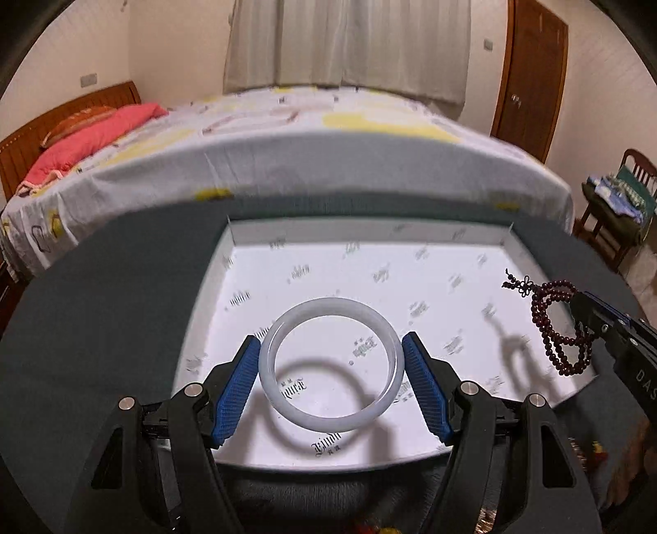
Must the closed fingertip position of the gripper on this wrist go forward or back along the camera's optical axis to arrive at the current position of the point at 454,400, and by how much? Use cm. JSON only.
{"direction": "back", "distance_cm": 6.2}

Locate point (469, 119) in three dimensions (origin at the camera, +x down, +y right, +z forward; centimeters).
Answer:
(-122.0, 108.4, 147.5)

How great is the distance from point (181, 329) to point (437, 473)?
0.725 ft

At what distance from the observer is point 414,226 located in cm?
24.9

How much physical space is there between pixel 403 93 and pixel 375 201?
152.4cm

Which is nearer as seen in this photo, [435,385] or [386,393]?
[435,385]

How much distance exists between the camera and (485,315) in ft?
0.638

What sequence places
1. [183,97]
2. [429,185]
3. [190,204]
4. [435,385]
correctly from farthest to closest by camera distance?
1. [183,97]
2. [429,185]
3. [190,204]
4. [435,385]

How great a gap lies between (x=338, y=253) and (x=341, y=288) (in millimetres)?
46

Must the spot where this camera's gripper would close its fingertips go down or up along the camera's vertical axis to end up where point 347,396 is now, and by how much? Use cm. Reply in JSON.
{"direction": "down", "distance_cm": 4.3}

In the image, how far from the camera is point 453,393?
0.232ft

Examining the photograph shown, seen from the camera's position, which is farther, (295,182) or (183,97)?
(183,97)

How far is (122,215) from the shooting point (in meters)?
0.354

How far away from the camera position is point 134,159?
34.8cm

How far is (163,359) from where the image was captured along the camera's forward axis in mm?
160

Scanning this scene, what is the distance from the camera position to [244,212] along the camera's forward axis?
332 millimetres

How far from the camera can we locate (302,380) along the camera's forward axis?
0.155 m

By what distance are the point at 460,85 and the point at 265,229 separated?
1.930 metres

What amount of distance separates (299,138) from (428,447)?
415 mm

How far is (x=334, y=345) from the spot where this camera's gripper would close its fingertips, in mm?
48

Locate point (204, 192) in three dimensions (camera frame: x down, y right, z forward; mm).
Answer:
(-142, -221, 380)

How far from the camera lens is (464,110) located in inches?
56.16

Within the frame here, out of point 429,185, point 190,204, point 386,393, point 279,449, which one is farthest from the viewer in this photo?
point 429,185

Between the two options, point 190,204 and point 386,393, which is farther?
point 190,204

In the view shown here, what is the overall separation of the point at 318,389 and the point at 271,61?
5.962 feet

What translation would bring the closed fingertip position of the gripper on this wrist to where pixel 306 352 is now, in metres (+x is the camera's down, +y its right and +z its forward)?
(0.020, -0.017, 0.040)

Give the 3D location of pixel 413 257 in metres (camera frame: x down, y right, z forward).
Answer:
(-0.017, 0.082, 0.245)
